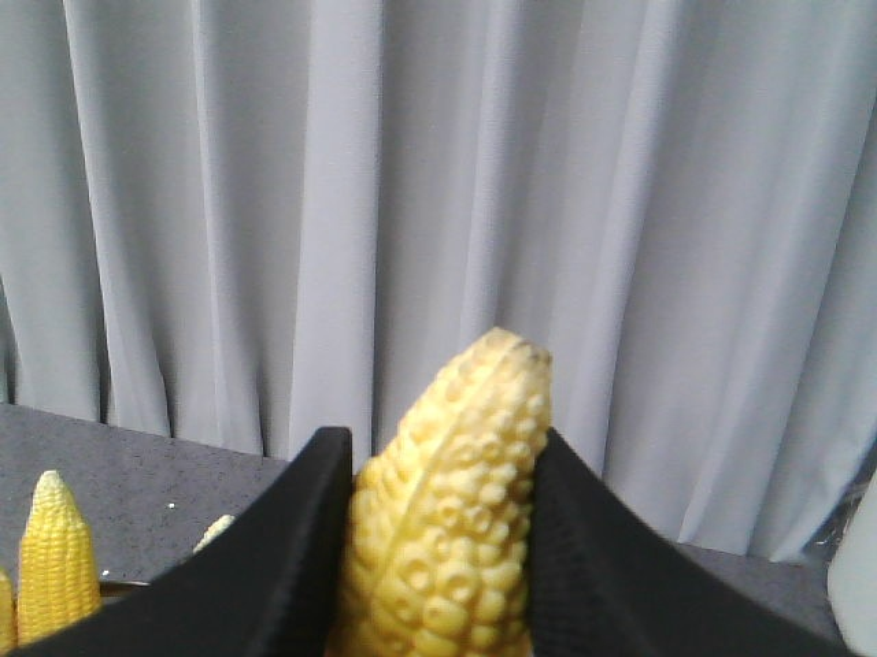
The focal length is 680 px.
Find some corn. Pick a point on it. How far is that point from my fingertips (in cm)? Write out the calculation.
Where the fingertips would meet: pixel (438, 477), depth ≈ 12.0 cm
Corn: pixel (433, 582), depth ≈ 8.4 cm
Forward = object depth - fingertip depth = 8.4 - 12.0 = -3.6 cm
Right of the fingertips ≈ -0.1 cm
Down from the fingertips ≈ 0.4 cm
Straight-line distance = √(forward² + right² + down²) = √((-3.6)² + (-0.1)² + 0.4²) = 3.6 cm
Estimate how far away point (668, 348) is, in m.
0.653
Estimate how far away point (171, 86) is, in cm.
65.7
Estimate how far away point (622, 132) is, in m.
0.569
